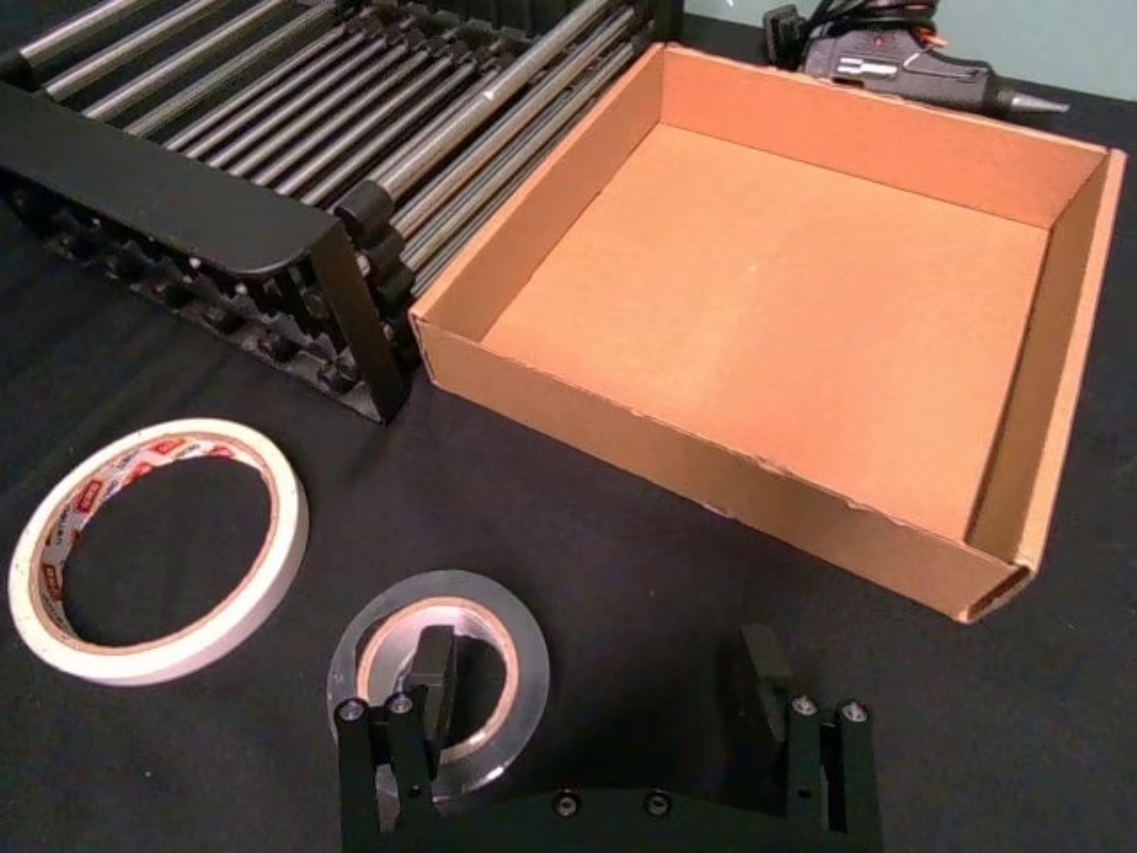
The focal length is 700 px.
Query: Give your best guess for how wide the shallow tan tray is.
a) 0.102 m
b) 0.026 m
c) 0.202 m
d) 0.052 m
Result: c)
